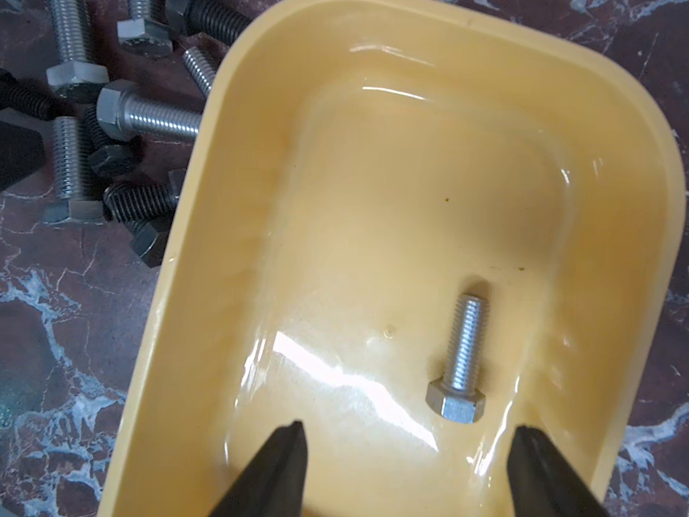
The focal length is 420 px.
Determine if the end effector, advanced 6.9 inches along its pointing direction, would still be short of the yellow storage box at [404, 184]. (Y/N)
N.
